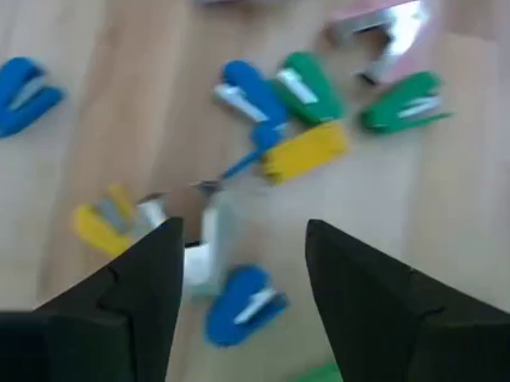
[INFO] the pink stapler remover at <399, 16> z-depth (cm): 19
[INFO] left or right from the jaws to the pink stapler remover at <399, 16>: right
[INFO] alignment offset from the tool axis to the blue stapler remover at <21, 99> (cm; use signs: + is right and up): -10, 2
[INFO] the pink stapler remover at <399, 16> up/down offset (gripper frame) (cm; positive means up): 6
